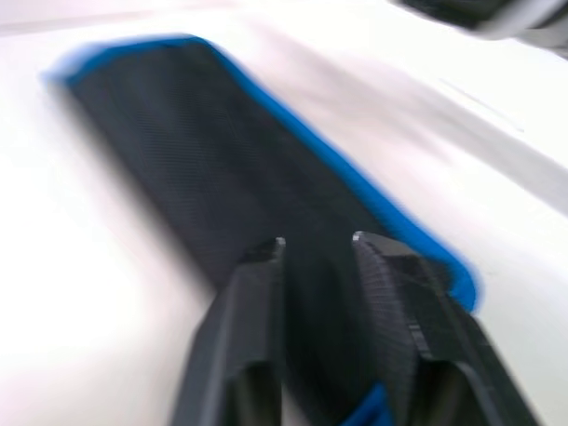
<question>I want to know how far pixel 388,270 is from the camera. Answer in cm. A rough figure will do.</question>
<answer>It's 7 cm away.</answer>
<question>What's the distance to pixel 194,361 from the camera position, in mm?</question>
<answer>The depth is 63 mm.</answer>
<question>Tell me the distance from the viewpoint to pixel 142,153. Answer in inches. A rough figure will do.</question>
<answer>5 in or so.</answer>
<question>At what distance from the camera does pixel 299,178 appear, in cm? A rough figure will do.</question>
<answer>The camera is 15 cm from pixel 299,178.</answer>
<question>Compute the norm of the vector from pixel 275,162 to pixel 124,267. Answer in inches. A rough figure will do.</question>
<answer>Around 3 in, point to point.</answer>
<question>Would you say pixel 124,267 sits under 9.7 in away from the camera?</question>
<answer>Yes</answer>
